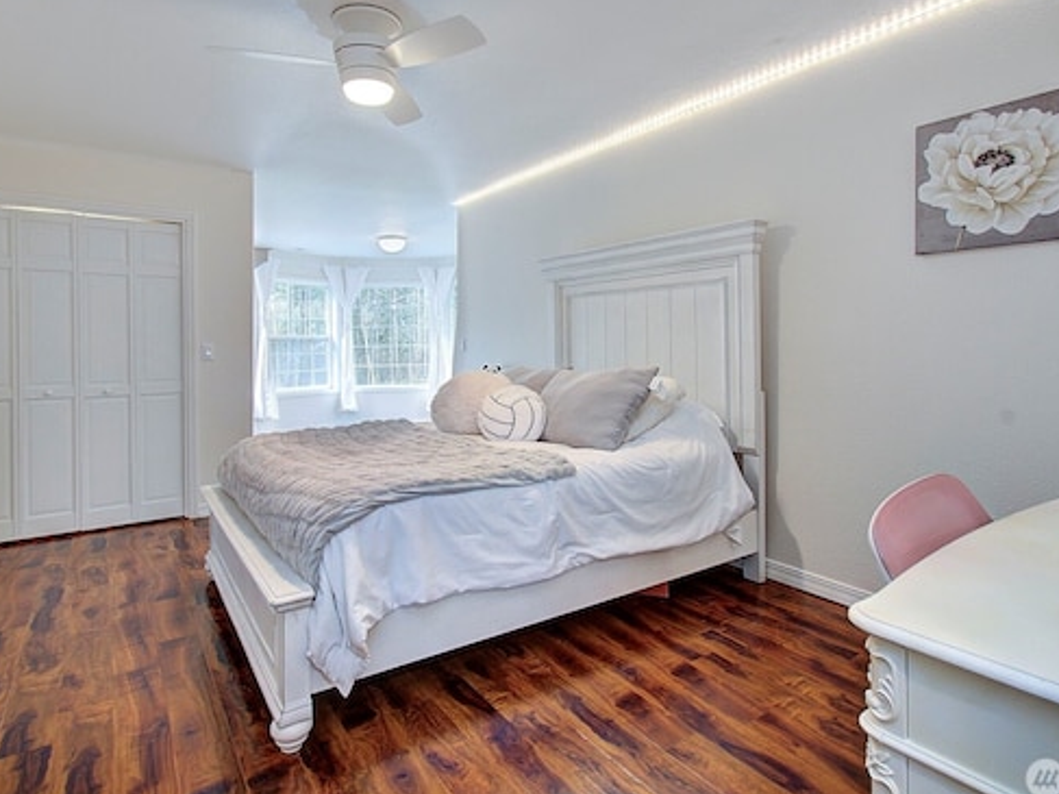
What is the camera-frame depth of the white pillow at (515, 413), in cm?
301.6
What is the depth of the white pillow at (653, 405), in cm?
296.6
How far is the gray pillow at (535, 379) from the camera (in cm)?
341.8
